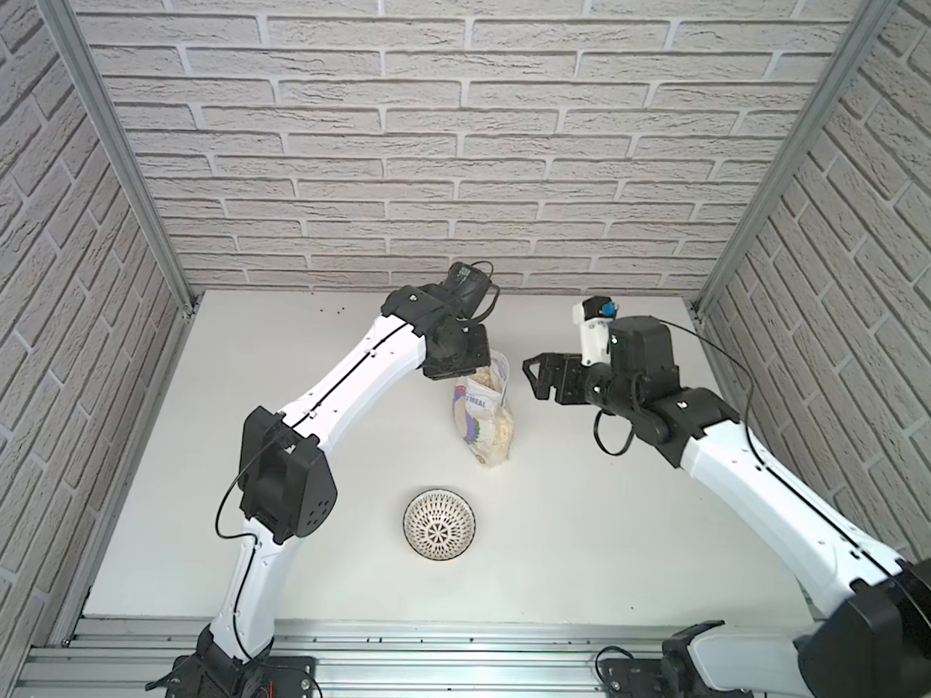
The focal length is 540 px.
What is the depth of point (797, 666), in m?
0.471
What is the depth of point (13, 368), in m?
0.728
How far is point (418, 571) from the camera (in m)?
0.838
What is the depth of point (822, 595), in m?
0.442
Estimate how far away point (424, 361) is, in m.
0.644
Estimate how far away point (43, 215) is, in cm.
78.4
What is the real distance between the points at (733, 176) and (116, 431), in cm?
124.2
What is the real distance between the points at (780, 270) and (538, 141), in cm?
51.4
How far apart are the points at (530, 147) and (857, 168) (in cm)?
50.1
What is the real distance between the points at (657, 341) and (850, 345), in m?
0.477
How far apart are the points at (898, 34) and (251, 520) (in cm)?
108.7
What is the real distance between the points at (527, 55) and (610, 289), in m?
0.565
